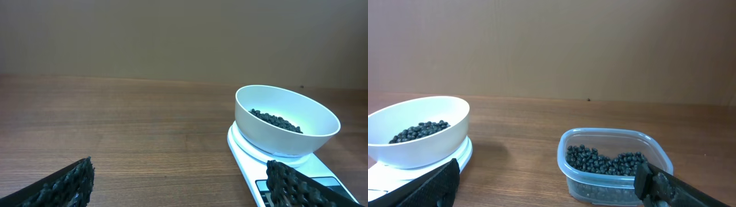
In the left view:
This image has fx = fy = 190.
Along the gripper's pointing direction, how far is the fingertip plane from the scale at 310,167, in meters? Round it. 0.16 meters
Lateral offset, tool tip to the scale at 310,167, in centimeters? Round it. 21 centimeters to the right
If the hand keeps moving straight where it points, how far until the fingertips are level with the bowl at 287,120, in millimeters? 263 millimeters
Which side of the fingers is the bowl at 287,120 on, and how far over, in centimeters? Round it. 21 centimeters to the right
